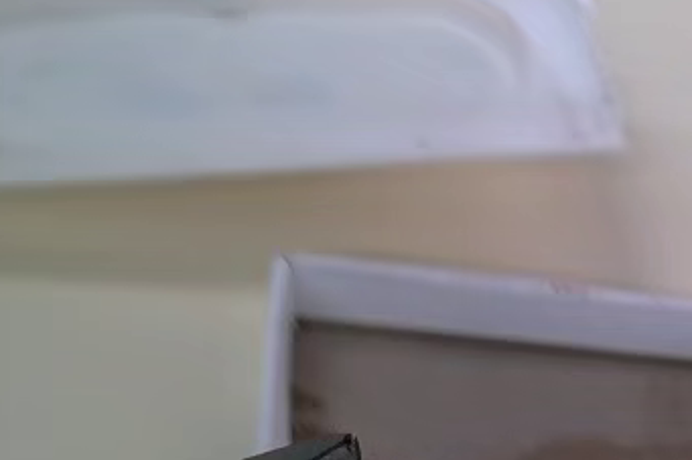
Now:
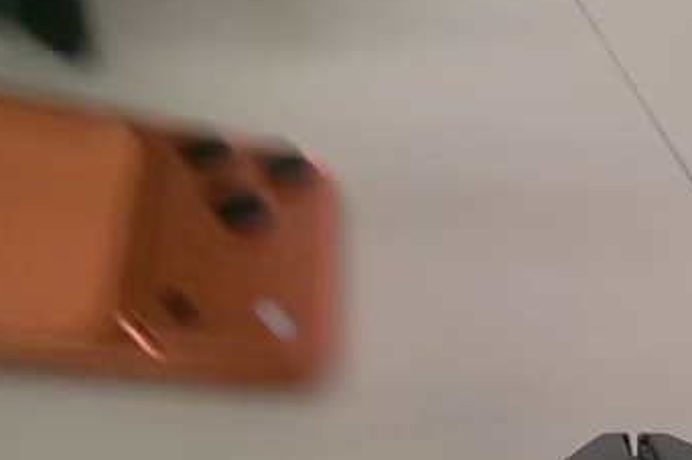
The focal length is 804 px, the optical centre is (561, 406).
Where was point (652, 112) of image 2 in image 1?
out of view
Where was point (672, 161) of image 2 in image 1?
out of view
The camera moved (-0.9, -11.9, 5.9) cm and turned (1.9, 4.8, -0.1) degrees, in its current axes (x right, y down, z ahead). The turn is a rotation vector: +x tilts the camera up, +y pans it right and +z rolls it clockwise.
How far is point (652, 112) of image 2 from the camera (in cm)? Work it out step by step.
In image 1: out of view, so can't triangulate
Depth by eye ≈ 32.1 cm
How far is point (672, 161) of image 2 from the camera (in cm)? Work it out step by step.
In image 1: out of view, so can't triangulate
Depth by eye ≈ 30.7 cm
